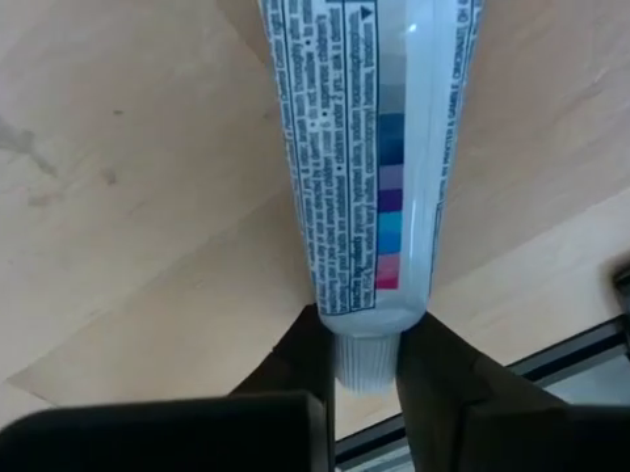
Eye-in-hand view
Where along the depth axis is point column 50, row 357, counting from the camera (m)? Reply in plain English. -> From the viewpoint of this photo, point column 50, row 357 is 0.116 meters away.
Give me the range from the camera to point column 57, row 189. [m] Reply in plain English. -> Looking through the camera, point column 57, row 189 is about 0.087 meters away.
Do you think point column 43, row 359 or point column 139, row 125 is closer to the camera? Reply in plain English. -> Of point column 43, row 359 and point column 139, row 125, the lower depth value goes to point column 139, row 125.
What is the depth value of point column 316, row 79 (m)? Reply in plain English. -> In camera coordinates, point column 316, row 79 has a depth of 0.058 meters.
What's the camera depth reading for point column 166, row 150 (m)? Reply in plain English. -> The camera depth at point column 166, row 150 is 0.083 meters.
